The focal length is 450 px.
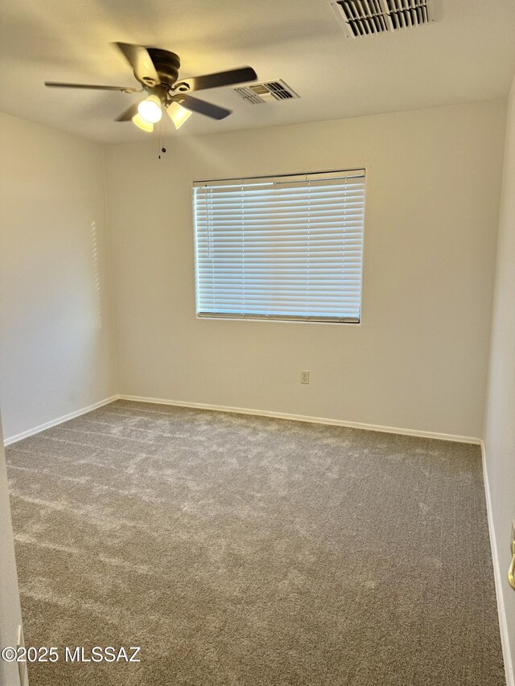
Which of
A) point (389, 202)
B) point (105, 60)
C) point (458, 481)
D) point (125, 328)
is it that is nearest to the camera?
point (105, 60)

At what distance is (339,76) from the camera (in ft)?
9.00

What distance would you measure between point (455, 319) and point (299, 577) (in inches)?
92.5

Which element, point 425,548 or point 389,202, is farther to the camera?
point 389,202

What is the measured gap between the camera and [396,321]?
3693 millimetres

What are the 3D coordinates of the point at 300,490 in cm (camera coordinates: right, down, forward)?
(28, 95, 288)

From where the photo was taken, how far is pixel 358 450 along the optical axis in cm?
347

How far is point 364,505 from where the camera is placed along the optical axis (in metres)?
2.70

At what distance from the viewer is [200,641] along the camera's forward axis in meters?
1.72

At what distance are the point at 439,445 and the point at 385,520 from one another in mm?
1262

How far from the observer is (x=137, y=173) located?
439cm

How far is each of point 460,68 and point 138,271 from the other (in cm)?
322

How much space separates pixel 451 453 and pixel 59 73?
12.2 ft

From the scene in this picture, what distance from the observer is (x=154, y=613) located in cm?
186

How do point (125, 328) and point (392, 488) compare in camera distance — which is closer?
point (392, 488)

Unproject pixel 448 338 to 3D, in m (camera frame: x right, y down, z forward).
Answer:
(1.52, -0.04, 3.55)

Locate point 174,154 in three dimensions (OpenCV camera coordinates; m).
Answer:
(-0.79, -1.79, 4.25)

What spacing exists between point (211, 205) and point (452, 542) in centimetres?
335

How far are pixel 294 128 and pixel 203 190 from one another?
998 mm

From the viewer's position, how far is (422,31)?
2168 millimetres

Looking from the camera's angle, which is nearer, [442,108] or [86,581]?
[86,581]

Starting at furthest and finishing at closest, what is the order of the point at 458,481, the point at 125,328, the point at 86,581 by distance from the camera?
the point at 125,328 → the point at 458,481 → the point at 86,581

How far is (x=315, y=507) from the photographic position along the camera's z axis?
2.68 metres
